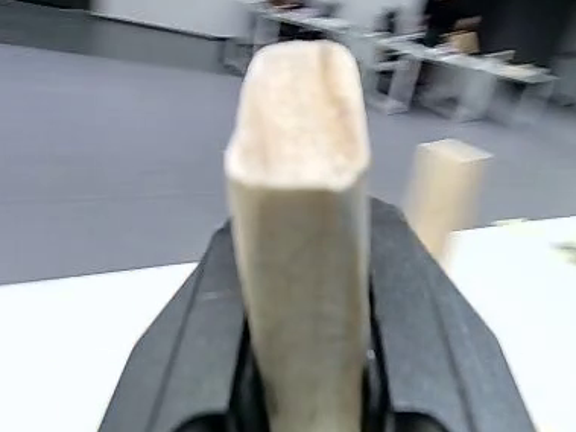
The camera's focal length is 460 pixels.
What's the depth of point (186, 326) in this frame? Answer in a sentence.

The distance between the lens and point (186, 326) is 6.4 cm.

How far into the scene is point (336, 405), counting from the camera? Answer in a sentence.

Seen from the camera, point (336, 405) lies at a depth of 6.4 cm.

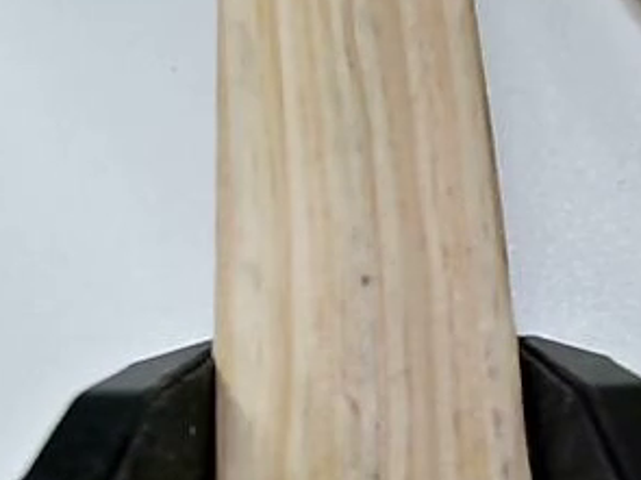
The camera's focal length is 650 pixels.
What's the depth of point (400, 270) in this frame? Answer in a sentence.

The distance between the lens and point (400, 270) is 8.9 cm.

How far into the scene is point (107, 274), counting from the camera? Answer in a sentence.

Seen from the camera, point (107, 274) lies at a depth of 12.5 cm.

